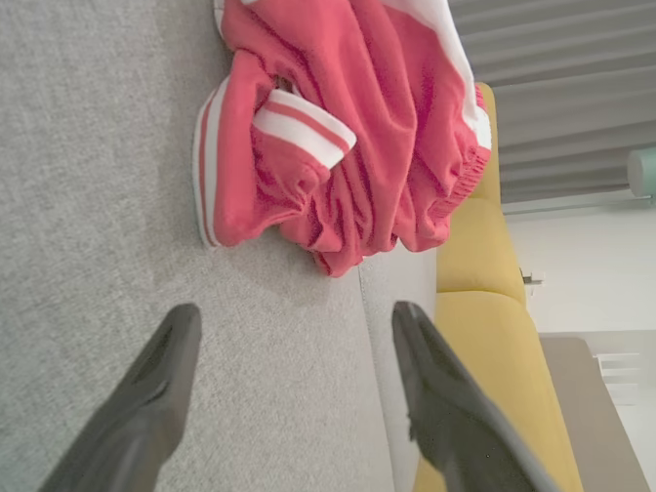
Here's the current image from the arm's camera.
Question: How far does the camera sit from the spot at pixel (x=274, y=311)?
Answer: 230 millimeters or so.

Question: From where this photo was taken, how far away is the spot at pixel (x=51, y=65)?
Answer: I'd say 126 millimeters.

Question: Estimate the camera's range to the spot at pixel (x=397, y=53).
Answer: Close to 196 millimeters.

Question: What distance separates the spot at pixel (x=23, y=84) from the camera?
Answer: Around 118 millimeters.

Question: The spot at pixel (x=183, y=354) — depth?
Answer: The depth is 86 millimeters.

